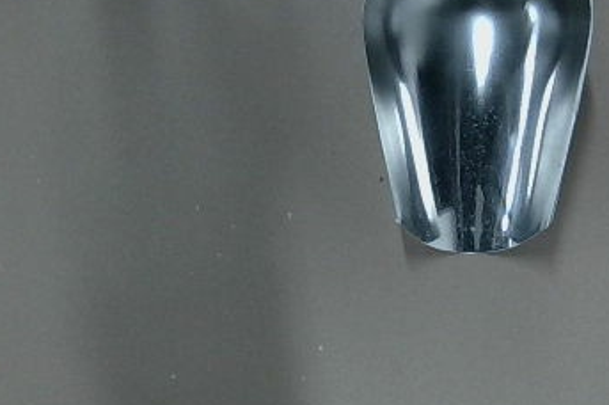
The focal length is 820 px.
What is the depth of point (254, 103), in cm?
38.6
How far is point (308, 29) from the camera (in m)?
0.386
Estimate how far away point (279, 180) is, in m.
0.385
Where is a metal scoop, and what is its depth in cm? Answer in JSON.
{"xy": [478, 80], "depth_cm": 35.2}
